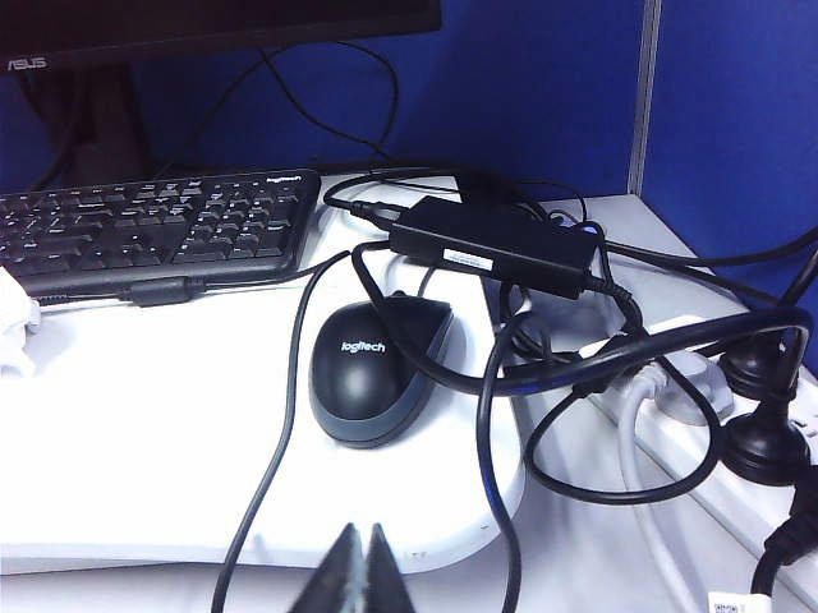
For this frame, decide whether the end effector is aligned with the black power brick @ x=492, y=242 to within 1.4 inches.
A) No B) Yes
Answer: A) No
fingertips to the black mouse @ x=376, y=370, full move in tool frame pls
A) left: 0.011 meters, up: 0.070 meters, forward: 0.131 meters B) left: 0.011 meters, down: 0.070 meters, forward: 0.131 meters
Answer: B) left: 0.011 meters, down: 0.070 meters, forward: 0.131 meters
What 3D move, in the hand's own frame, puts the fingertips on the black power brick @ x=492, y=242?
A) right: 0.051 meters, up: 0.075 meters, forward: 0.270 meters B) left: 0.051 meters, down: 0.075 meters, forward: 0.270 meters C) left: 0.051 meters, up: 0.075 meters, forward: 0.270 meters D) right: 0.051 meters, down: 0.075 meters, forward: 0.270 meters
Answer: D) right: 0.051 meters, down: 0.075 meters, forward: 0.270 meters
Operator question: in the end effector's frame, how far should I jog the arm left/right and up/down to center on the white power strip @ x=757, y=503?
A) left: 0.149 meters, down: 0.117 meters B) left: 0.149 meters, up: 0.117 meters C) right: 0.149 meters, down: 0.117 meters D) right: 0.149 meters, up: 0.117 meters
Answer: C) right: 0.149 meters, down: 0.117 meters
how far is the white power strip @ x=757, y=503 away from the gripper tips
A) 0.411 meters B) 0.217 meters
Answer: B) 0.217 meters
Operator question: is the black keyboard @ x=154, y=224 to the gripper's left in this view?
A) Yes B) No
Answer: A) Yes
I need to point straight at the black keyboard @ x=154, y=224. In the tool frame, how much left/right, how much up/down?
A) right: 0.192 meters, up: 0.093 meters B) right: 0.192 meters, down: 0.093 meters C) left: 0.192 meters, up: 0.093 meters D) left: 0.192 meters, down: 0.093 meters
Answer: D) left: 0.192 meters, down: 0.093 meters
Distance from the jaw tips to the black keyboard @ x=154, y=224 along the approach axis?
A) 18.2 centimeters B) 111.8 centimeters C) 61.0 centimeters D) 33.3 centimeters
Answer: D) 33.3 centimeters
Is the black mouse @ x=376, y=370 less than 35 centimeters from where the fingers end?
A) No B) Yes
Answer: B) Yes
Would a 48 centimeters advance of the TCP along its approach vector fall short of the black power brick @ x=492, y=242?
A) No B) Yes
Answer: A) No
